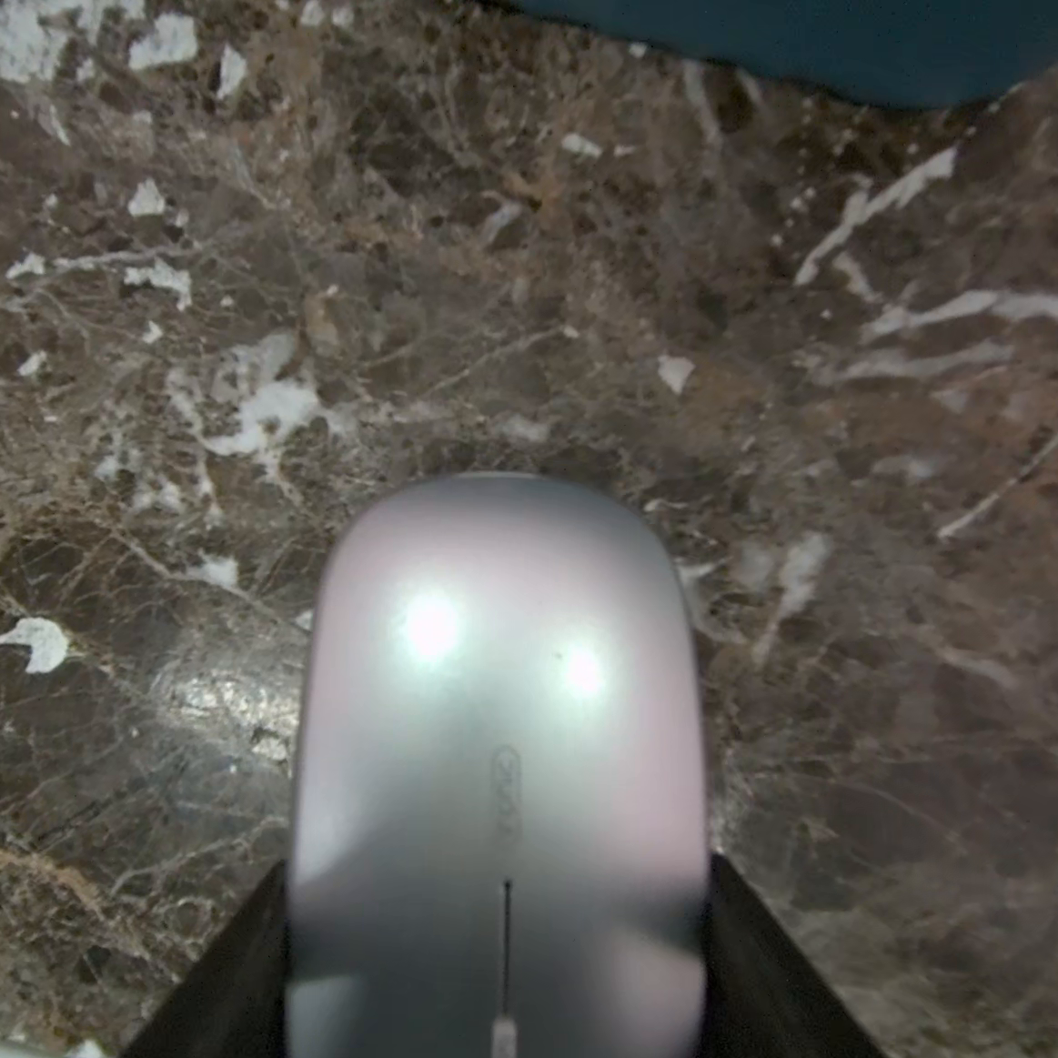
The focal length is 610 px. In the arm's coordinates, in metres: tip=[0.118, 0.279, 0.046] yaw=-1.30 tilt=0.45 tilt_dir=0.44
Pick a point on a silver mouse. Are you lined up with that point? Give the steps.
Silver mouse: pixel (498, 866)
Where the gripper would land: (492, 897)
Error right in the picture ≈ 0.002 m
Error up in the picture ≈ 0.012 m
Picture right, in the arm's axes = (cos(yaw), sin(yaw)) = (cos(-1.30), sin(-1.30)) = (0.267, -0.964)
Picture up, in the arm's axes = (-sin(yaw), cos(yaw)) = (0.964, 0.267)
Move = error right × picture right + error up × picture up = 0.002 × (0.267, -0.964) + 0.012 × (0.964, 0.267) = (0.012, 0.001) m
Target = tip + move = (0.118, 0.279) + (0.012, 0.001) = (0.130, 0.280) m
Distance to move = √(0.012² + 0.001²) = 0.012 m
Lined up (within 0.02 m)? 0.012 < 0.02, so yes
